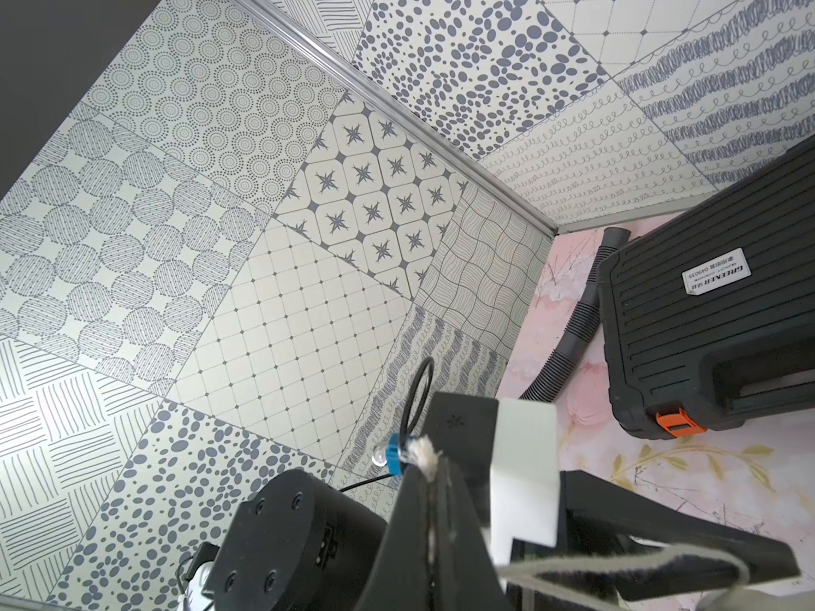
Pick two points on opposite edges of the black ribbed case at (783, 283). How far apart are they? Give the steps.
Actual span ≈ 28.0 cm
Opposite edges: (765, 166), (804, 408)
Apparent span = √((804 − 765)² + (408 − 166)²) = 245 px
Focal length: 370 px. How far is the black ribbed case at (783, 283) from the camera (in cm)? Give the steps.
Depth = focal length × actual span / apparent span = 370 × 28.0 / 245 = 42.3 cm
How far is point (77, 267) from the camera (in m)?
0.60
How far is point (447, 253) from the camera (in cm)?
87.5
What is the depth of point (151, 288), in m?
0.64
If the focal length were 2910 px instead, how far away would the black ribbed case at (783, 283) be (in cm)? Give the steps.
Depth = focal length × actual span / apparent span = 2910 × 28.0 / 245 = 332.6 cm
